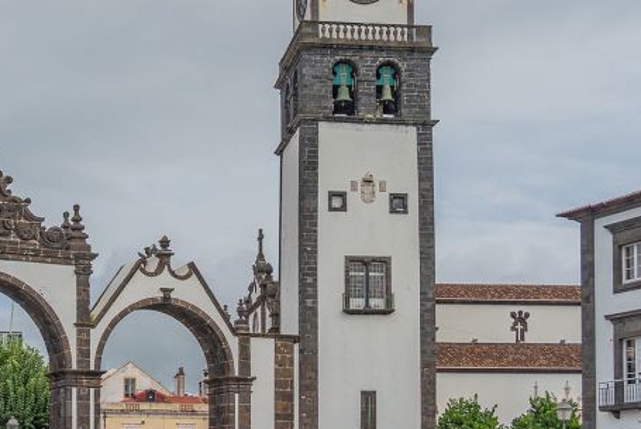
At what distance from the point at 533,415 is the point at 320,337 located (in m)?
8.78

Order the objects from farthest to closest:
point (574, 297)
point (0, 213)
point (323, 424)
point (574, 297)
point (323, 424)
point (0, 213)

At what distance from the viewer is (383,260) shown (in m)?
64.3

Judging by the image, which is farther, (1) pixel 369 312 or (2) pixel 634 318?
(1) pixel 369 312

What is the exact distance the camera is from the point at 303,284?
6309 centimetres

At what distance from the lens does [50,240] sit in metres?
38.9

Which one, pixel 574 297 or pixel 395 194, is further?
pixel 574 297

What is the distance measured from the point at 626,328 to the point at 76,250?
60.1 feet

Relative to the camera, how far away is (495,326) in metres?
78.6

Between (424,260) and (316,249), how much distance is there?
426cm

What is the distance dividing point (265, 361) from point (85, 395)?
4.75 m

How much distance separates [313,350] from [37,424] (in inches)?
413

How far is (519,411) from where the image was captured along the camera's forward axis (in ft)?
235

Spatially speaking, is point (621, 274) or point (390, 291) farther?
point (390, 291)

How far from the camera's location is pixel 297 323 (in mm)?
63339

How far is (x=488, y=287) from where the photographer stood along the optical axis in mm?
79777

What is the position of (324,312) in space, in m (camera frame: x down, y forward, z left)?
(3.65, 63.29, -0.15)

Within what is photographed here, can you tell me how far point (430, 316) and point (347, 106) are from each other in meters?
8.62

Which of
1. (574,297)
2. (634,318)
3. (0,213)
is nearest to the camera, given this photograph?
(0,213)

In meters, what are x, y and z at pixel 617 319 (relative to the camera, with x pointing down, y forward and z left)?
(3.09, 50.41, -8.77)

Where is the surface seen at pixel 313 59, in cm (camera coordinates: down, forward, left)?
(-590, 6452, 27)

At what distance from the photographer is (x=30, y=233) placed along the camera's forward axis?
38.7 metres

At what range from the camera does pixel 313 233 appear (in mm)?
63555
